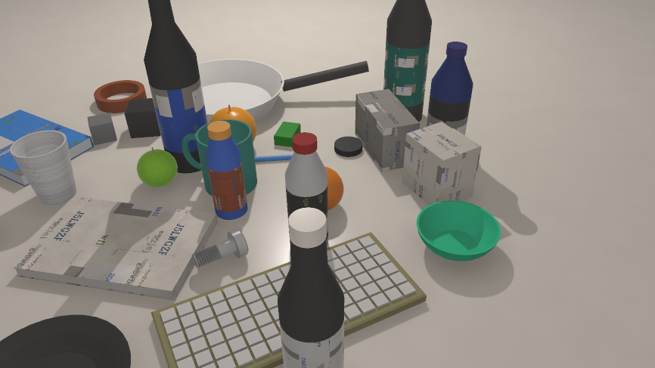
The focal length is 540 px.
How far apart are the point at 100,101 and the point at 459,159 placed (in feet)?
2.282

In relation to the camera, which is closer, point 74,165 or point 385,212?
point 385,212

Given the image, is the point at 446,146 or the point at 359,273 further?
the point at 446,146

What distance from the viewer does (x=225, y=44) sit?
1319mm

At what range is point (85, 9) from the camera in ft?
5.069

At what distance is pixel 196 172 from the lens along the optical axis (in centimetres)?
88.2

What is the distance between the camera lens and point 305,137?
2.118ft

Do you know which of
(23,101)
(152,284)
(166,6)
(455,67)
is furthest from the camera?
(23,101)

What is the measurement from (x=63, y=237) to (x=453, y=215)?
53.8cm

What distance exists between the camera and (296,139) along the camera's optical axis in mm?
643

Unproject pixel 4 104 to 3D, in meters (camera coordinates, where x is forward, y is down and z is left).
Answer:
(1.082, -0.159, 0.649)

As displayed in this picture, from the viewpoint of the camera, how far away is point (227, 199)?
763 millimetres

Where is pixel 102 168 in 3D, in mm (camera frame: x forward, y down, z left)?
(895, -25, 374)

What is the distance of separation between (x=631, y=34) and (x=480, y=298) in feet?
3.378

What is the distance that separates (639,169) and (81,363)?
0.855 meters

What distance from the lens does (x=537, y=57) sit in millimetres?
1234

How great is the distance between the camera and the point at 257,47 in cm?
130.5
